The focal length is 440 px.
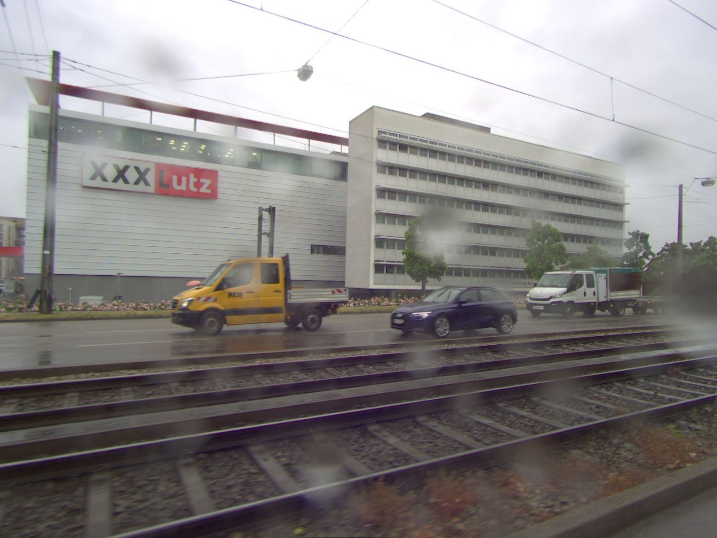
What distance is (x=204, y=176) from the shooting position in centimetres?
6686

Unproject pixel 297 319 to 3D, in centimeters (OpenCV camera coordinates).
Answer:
(-222, 178, 1608)

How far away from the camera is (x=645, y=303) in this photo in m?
25.4

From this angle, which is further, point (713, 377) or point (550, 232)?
point (550, 232)

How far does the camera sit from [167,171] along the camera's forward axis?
64.4 m

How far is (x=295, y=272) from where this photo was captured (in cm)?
1419

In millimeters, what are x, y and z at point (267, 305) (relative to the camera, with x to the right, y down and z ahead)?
(-2872, 1095, 13894)

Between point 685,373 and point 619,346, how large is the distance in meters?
2.42

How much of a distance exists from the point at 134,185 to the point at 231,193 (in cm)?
1377

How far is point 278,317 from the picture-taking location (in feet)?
45.9

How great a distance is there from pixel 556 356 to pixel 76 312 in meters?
19.1

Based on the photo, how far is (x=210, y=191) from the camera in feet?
221

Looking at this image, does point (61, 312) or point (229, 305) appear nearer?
point (229, 305)

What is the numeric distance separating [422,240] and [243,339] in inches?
930

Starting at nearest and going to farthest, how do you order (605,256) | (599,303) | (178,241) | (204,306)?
(204,306), (599,303), (605,256), (178,241)

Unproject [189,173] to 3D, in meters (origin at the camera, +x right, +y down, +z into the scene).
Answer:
(-25.38, -13.78, 65.85)

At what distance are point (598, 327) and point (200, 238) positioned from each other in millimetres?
61777

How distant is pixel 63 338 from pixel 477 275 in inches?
2620

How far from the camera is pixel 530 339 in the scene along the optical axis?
36.4ft

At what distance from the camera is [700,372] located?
8099 millimetres

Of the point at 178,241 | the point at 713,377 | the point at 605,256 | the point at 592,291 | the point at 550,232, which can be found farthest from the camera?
the point at 178,241

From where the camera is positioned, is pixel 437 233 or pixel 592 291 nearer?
pixel 592 291

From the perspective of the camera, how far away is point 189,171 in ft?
216
